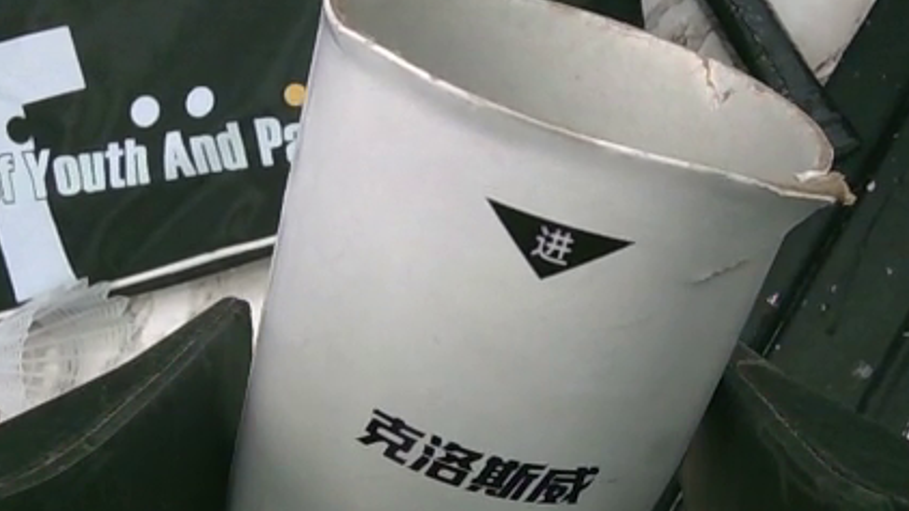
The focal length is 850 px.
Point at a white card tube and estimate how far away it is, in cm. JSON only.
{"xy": [522, 253], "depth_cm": 8.4}
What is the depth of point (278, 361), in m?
0.101
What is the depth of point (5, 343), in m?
0.310
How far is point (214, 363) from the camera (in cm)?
12.2
